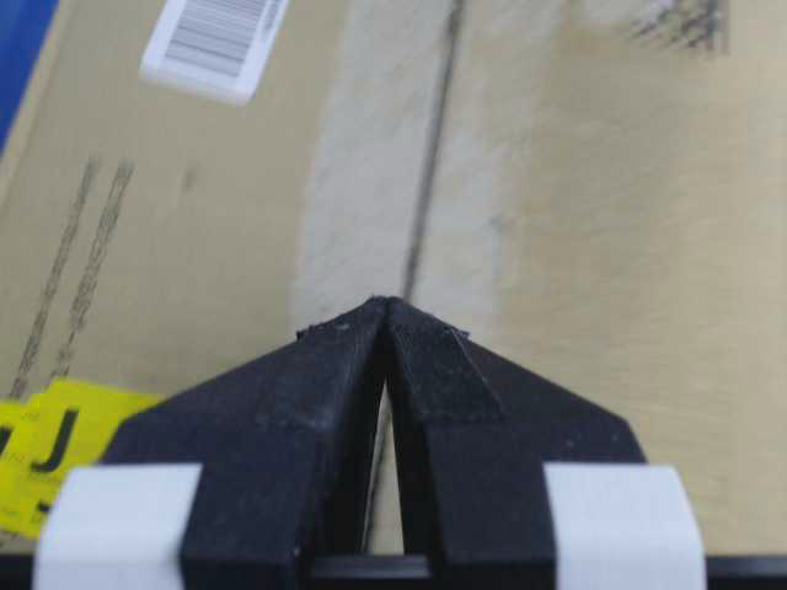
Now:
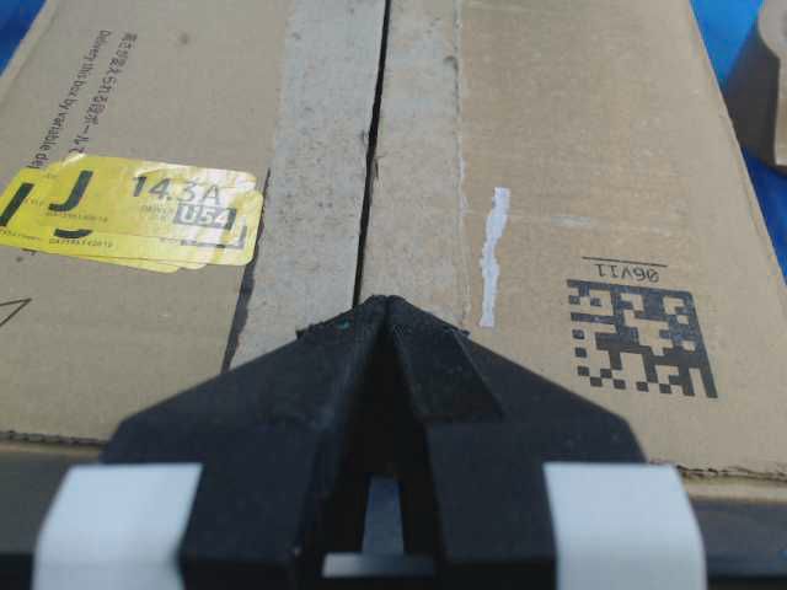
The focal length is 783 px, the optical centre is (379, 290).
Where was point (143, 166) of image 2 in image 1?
hidden
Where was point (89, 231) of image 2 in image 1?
hidden
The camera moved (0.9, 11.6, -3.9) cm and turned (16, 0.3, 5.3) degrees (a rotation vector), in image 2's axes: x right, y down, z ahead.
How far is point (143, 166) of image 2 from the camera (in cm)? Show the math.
Same point in image 1: hidden, so can't triangulate
Depth by eye ≈ 19.6 cm
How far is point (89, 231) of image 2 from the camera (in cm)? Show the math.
Same point in image 1: hidden, so can't triangulate
Depth by eye ≈ 18.6 cm
